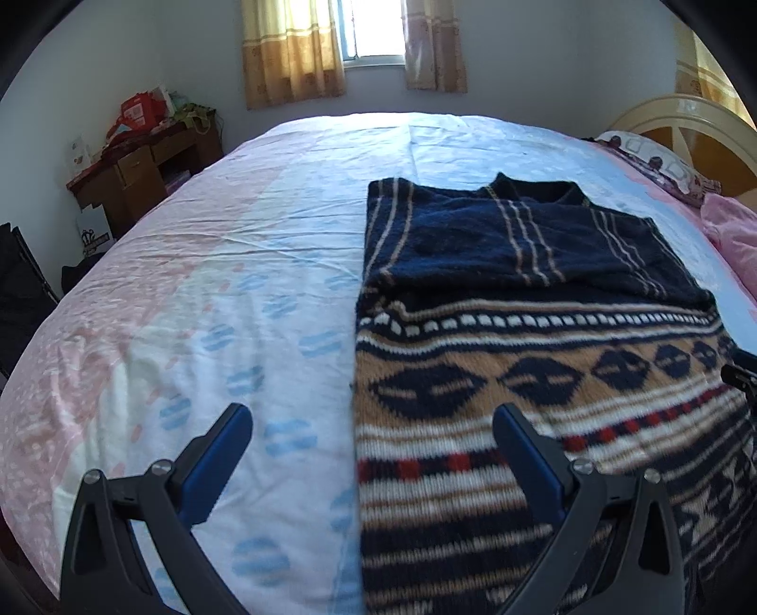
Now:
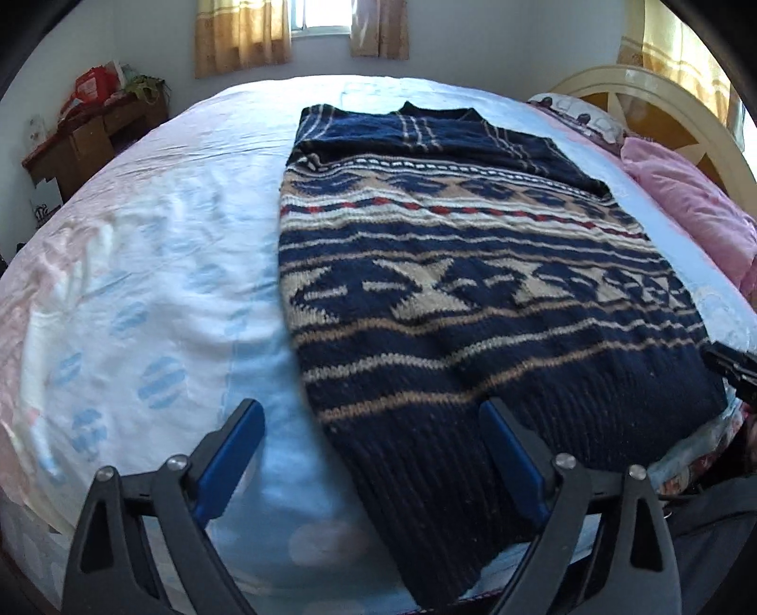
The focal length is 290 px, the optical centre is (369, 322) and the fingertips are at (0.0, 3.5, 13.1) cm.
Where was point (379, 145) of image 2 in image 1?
[488, 281]
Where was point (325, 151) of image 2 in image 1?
[413, 292]
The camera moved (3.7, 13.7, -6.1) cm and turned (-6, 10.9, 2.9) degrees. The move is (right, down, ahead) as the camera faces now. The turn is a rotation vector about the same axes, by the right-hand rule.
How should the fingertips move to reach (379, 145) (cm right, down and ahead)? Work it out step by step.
In image 1: (488, 281)
Lens distortion: too large to triangulate
Estimated depth ≈ 27.3 cm
Right of the camera ≈ 1.0 cm
Down from the camera ≈ -19.3 cm
From the fingertips = (right, down, depth) - fingertips = (1.0, -19.3, 27.3) - (0.0, 3.5, 13.1) = (1.0, -22.8, 14.2) cm
Between the fingers? no
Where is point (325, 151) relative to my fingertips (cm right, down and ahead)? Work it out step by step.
In image 1: (413, 292)
Lens distortion: too large to triangulate
Estimated depth ≈ 26.0 cm
Right of the camera ≈ -4.5 cm
Down from the camera ≈ -17.7 cm
From the fingertips = (right, down, depth) - fingertips = (-4.5, -17.7, 26.0) - (0.0, 3.5, 13.1) = (-4.5, -21.2, 12.9) cm
Between the fingers? no
